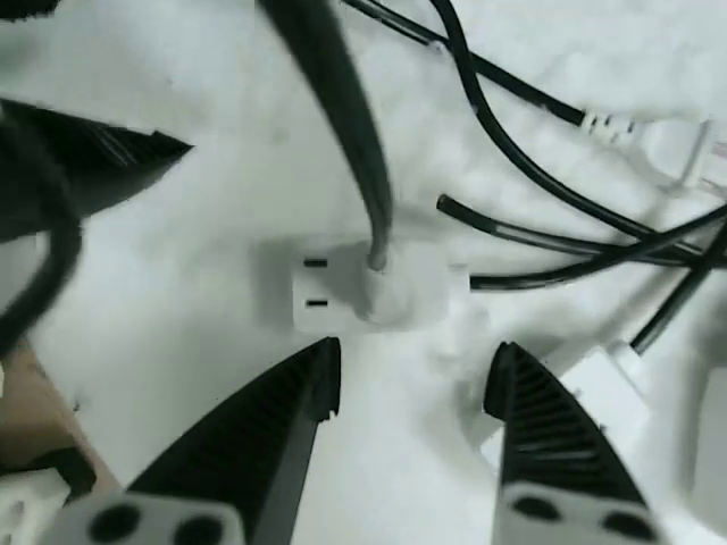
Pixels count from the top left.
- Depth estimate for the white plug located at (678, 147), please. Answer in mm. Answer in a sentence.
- Relative to the camera, the white plug located at (678, 147) sits at a depth of 161 mm.
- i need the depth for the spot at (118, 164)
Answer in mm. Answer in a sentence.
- Seen from the camera, the spot at (118, 164) lies at a depth of 124 mm.
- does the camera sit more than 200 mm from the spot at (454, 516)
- no
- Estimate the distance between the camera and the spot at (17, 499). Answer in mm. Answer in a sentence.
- The estimated depth of the spot at (17, 499) from the camera is 140 mm.
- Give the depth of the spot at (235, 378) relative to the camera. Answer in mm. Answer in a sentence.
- Looking through the camera, the spot at (235, 378) is about 168 mm away.
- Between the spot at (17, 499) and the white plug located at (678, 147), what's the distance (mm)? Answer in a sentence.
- Between the spot at (17, 499) and the white plug located at (678, 147), the distance is 219 mm.
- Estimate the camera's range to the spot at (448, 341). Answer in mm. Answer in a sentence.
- From the lens, the spot at (448, 341) is about 167 mm away.
